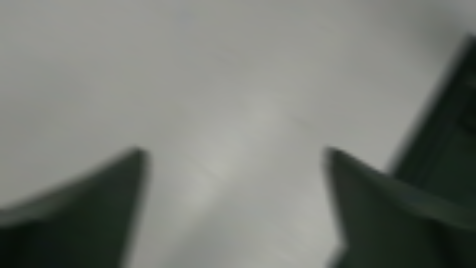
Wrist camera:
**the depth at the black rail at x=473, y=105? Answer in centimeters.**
43.2

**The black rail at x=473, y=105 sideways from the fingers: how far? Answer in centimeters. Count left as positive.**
-31.2

